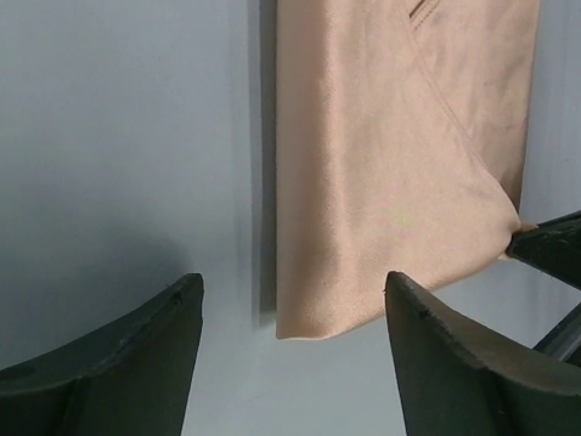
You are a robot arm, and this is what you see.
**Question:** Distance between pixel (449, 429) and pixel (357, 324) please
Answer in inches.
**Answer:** about 3.9 in

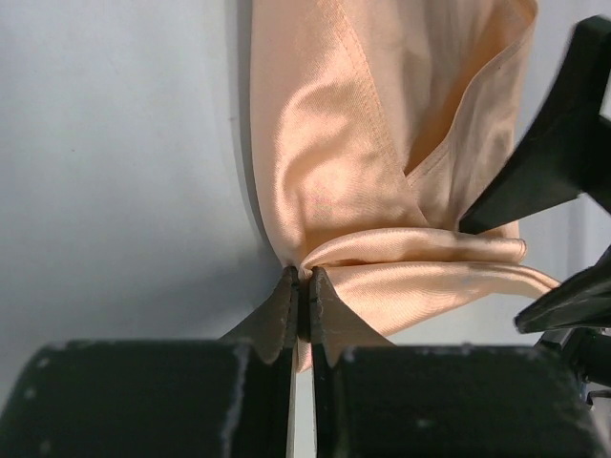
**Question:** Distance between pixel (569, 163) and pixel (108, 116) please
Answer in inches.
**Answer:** about 9.2 in

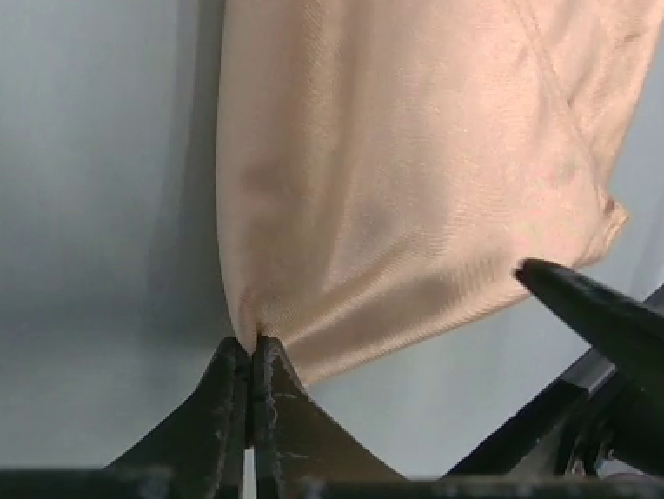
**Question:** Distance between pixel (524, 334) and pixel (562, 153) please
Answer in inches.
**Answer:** about 4.5 in

